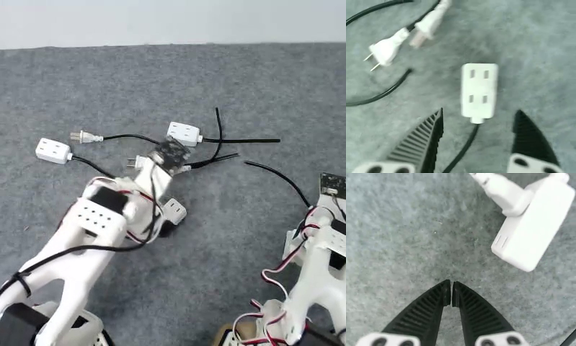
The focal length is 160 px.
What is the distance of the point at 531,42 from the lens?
14.2 cm

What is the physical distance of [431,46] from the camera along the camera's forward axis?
0.147 m

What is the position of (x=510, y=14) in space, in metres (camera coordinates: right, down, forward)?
(0.045, -0.059, 0.140)

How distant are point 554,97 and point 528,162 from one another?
9.5 cm

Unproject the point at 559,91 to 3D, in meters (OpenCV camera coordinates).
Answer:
(0.092, 0.006, 0.147)

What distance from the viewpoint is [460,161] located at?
156 millimetres

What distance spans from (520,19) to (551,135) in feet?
0.354

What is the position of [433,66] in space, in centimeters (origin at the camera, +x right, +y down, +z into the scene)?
(-2.2, -1.6, 14.8)

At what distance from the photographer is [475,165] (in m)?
0.156

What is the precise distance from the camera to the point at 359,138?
0.165m

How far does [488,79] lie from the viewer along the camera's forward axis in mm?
143

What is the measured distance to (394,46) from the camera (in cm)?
14.3

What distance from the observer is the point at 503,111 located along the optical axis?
0.497 feet

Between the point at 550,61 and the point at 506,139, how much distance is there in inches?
3.14

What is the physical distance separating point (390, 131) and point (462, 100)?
0.253 feet

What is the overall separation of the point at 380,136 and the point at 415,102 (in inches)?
2.03

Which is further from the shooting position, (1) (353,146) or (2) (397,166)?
(1) (353,146)

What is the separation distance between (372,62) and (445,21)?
0.077 metres

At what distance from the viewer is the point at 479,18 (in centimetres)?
14.2

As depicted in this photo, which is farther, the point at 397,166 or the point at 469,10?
the point at 469,10
